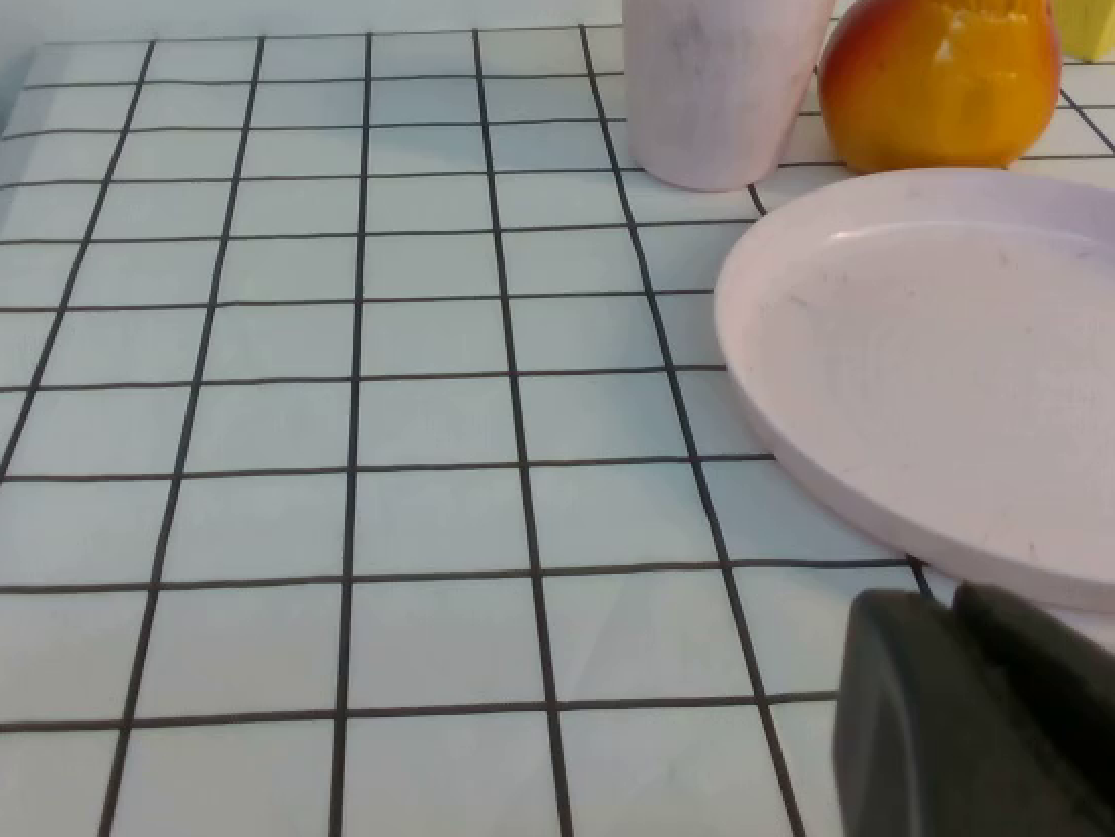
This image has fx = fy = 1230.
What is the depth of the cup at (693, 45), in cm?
42.3
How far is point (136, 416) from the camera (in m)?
0.360
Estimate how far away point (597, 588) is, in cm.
31.0
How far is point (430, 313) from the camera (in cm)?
39.9
